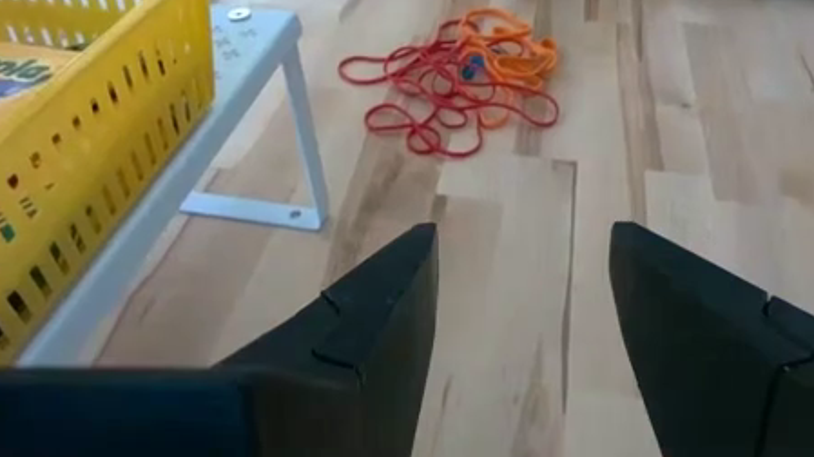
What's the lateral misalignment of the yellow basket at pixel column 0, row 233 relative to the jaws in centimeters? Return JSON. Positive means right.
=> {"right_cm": -11.4}
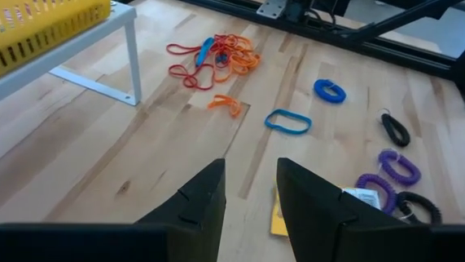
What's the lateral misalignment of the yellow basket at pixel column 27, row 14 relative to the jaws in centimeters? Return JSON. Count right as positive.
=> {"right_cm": -15.2}
